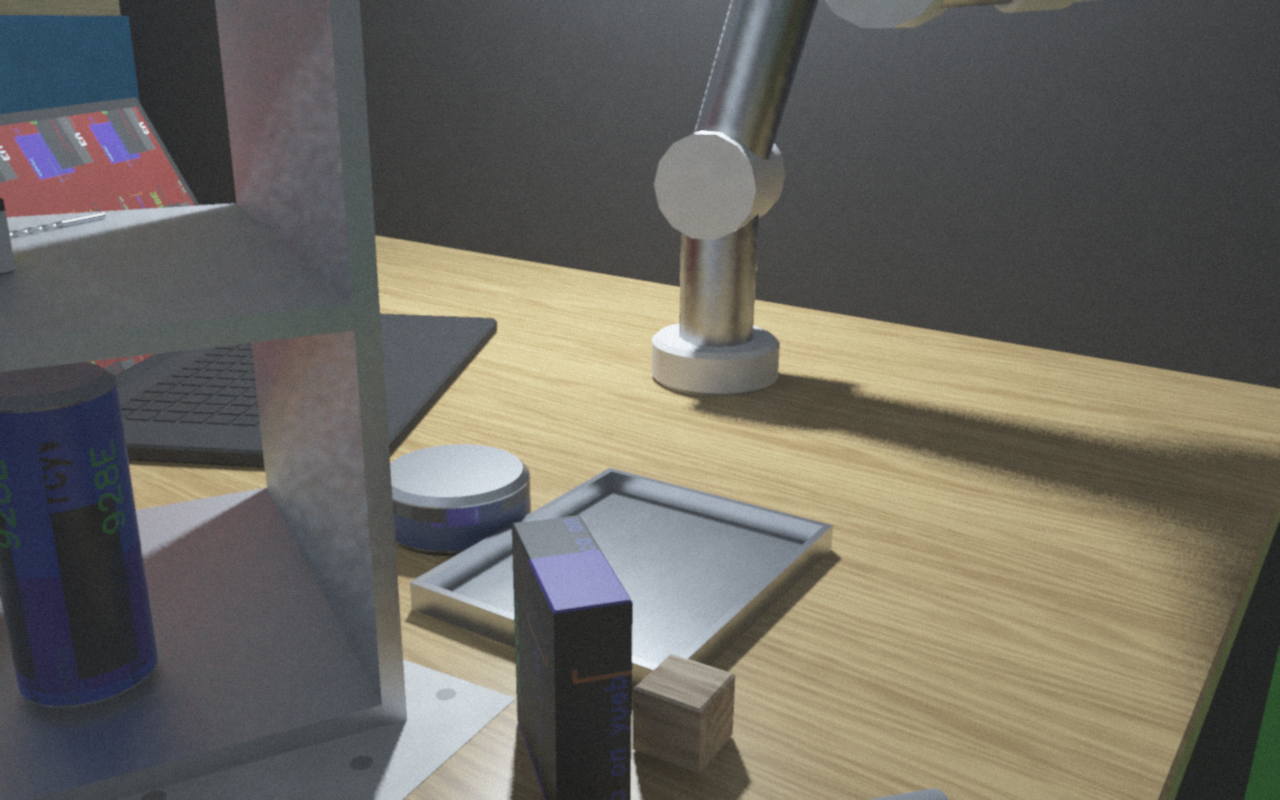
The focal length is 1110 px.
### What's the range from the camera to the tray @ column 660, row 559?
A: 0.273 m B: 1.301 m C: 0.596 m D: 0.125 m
C: 0.596 m

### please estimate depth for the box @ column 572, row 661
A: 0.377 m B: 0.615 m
A: 0.377 m

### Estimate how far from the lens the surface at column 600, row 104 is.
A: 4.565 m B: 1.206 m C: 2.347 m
B: 1.206 m

